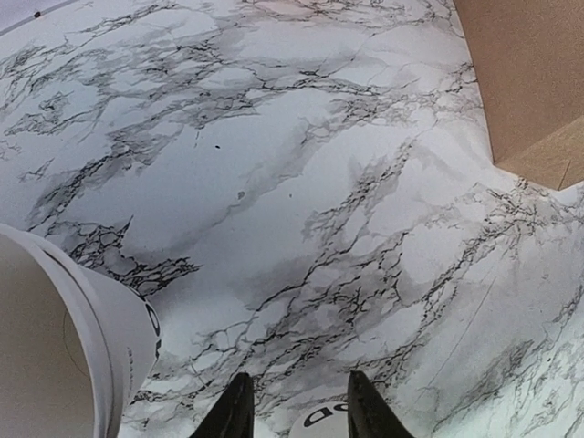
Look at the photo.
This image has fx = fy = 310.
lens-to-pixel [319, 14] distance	10 inches
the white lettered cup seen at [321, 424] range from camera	7 inches
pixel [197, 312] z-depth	7 inches
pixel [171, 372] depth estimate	7 inches
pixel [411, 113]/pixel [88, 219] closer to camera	Pixel [88, 219]
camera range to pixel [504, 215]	10 inches
